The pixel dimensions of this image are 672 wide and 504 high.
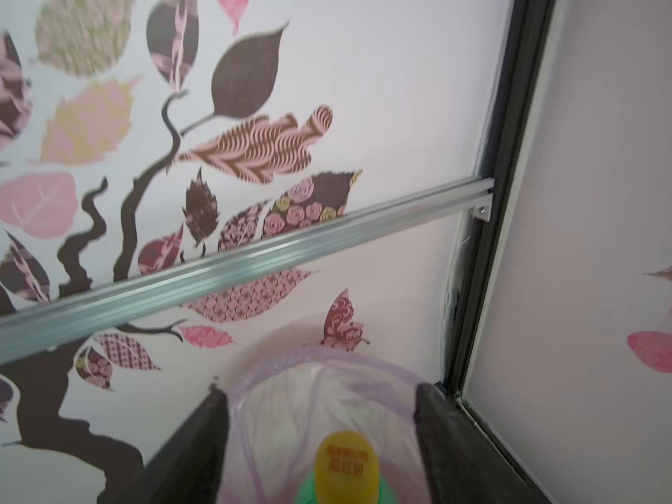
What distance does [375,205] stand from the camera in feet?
1.26

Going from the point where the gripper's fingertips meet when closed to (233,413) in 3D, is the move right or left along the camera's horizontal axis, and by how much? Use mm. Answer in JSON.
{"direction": "left", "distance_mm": 102}

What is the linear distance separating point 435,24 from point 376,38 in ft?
0.24

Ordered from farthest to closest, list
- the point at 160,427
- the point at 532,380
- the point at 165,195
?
the point at 532,380 > the point at 160,427 > the point at 165,195

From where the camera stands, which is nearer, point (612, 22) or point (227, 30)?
point (227, 30)

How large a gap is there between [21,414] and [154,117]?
0.37 metres

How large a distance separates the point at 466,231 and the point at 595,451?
1.067ft

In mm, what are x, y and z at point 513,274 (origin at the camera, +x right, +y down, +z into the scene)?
(274, 32, 457)

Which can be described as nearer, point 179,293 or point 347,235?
point 179,293

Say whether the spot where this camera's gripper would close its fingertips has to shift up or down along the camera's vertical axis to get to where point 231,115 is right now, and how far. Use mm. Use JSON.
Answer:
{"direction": "up", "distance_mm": 170}

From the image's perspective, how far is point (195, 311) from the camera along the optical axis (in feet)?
1.16

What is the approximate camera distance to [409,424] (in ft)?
1.07

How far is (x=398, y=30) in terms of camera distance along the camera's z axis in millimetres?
289

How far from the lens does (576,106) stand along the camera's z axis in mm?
322

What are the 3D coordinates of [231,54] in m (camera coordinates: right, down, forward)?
(-0.094, -0.164, 0.239)

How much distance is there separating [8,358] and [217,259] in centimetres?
19.4

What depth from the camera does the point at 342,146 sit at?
0.32m

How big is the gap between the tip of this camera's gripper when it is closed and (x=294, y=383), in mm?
266

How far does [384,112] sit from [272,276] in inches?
9.34

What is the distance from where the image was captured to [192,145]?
261 mm

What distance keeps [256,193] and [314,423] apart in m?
0.28

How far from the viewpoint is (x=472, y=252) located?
47.9 centimetres

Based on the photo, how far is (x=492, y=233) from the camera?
44.6 cm

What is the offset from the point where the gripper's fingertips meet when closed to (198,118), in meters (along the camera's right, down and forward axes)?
(-0.122, -0.163, 0.156)

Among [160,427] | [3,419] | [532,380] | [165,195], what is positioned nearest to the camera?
[165,195]

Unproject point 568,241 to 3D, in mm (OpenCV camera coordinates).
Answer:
(289, -14, 370)
